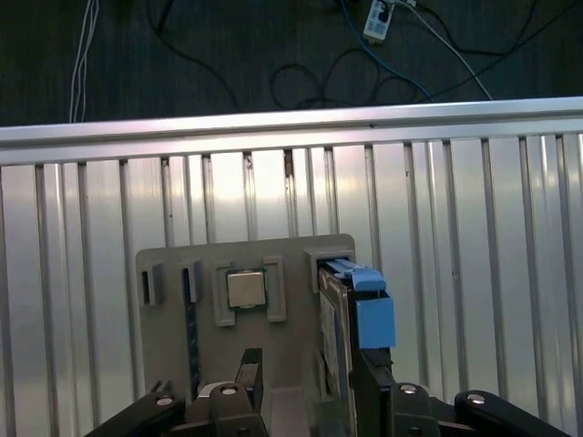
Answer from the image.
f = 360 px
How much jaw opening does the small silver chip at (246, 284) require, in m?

0.033 m.

